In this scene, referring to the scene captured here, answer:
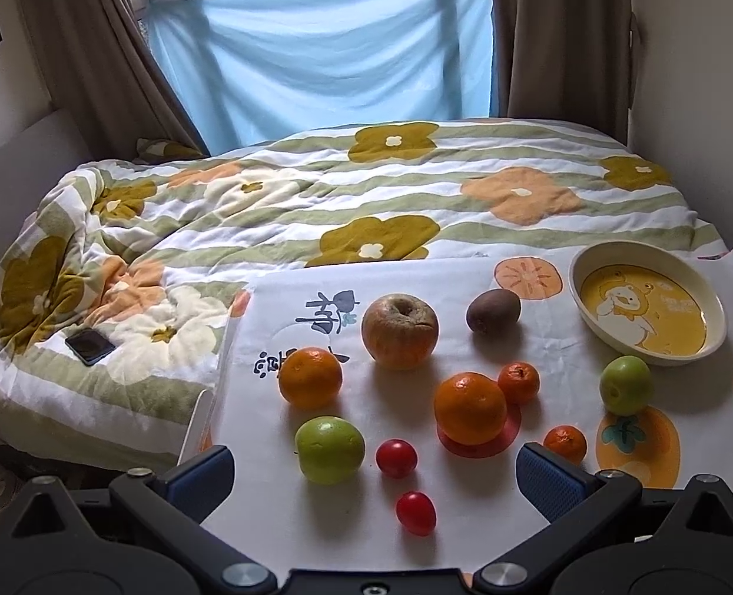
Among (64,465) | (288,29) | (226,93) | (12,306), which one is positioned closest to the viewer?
(12,306)

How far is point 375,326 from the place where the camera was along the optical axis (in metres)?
0.398

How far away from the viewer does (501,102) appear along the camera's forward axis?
5.125ft

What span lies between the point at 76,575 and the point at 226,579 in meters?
0.026

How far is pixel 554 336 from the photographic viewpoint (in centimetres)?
43.5

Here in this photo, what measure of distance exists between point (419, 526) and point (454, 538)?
33 millimetres

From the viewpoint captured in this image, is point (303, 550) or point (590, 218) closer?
point (303, 550)

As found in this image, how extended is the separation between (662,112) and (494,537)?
1513 mm

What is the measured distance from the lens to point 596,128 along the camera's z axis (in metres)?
1.482

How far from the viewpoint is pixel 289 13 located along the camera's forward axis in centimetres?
141.4

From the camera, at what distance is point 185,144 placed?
1.681 meters

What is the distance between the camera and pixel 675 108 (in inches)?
42.40

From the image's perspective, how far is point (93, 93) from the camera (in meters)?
1.397

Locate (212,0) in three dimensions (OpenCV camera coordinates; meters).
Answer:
(-0.591, -1.174, 1.344)

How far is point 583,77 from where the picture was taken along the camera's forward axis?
4.514 ft

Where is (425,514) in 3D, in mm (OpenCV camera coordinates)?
(44, 158, 291)

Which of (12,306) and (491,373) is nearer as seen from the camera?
(491,373)

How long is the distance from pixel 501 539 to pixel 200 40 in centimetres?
185.4

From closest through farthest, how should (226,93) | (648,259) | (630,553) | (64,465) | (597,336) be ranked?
(630,553), (597,336), (648,259), (64,465), (226,93)

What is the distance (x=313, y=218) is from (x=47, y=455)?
869 mm

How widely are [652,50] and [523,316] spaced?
1375 mm

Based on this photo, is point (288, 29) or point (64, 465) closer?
point (64, 465)

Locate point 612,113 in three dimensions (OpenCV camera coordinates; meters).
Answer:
(0.944, -0.748, 1.413)
